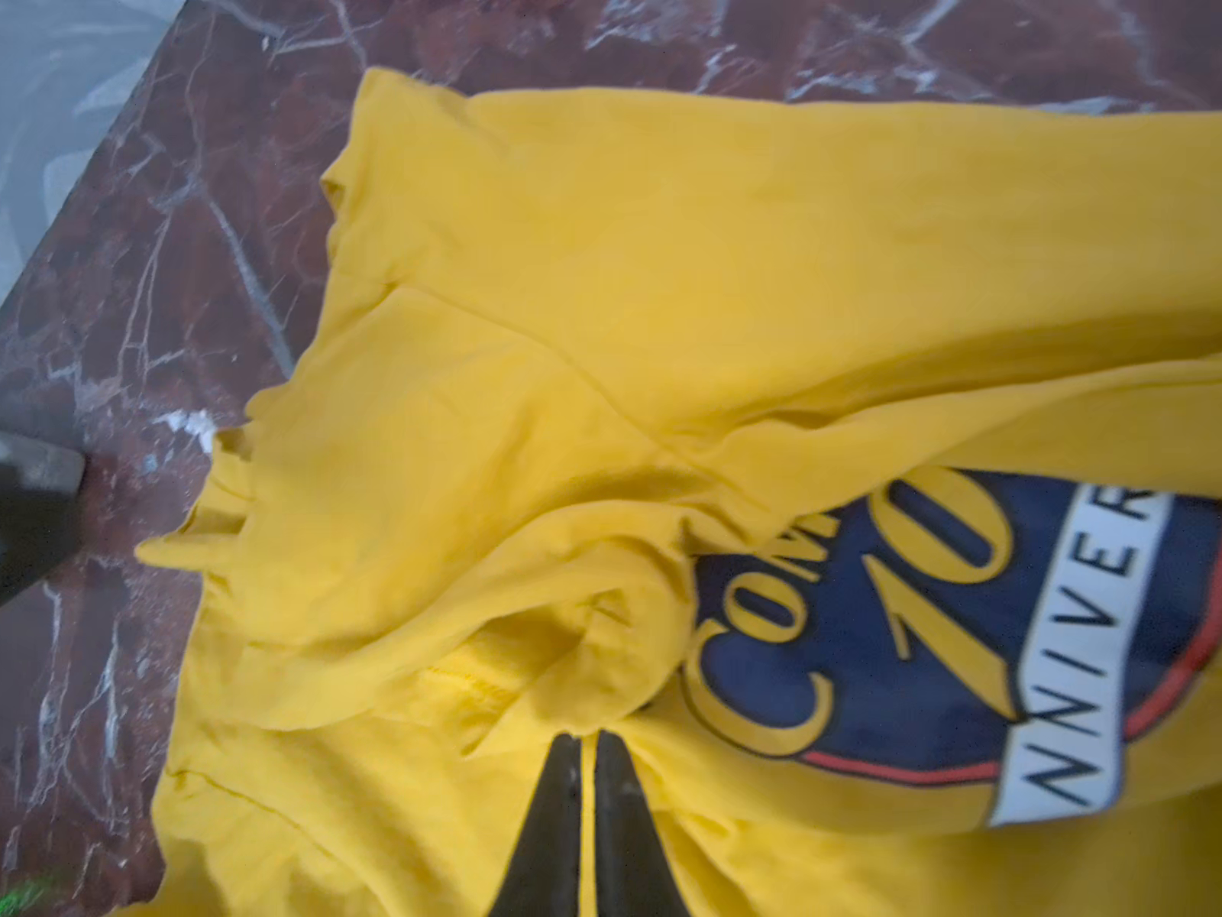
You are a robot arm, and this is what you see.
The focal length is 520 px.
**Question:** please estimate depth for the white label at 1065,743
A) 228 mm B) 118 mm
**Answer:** B

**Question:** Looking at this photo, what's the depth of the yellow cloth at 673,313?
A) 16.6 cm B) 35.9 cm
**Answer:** A

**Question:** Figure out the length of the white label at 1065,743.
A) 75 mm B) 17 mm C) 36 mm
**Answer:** A

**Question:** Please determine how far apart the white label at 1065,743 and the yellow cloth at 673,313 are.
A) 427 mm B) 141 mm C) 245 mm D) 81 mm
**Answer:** B

